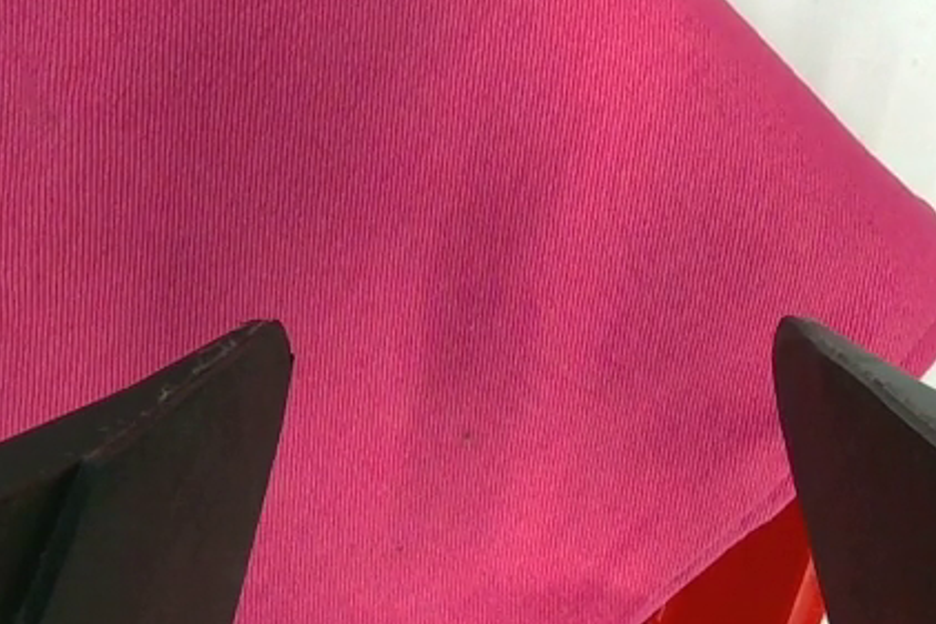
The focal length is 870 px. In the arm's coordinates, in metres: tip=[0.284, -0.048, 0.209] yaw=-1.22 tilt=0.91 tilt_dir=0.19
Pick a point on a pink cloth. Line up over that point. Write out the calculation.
Pink cloth: pixel (222, 12)
Spot straight below the gripper: (473, 312)
Error right in the image: about -0.059 m
Error up in the image: about 0.068 m
Image right, in the arm's axes = (cos(yaw), sin(yaw)) = (cos(-1.22), sin(-1.22)) = (0.344, -0.939)
Image up, in the arm's axes = (-sin(yaw), cos(yaw)) = (0.939, 0.344)
Move = error right * image right + error up * image up = -0.059 * (0.344, -0.939) + 0.068 * (0.939, 0.344) = (0.044, 0.079) m
Target = tip + move = (0.284, -0.048) + (0.044, 0.079) = (0.328, 0.031) m
Length of the move = sqrt(0.044^2 + 0.079^2) = 0.090 m
Lined up before moving (within 0.02 m)? 0.090 >= 0.02, so no
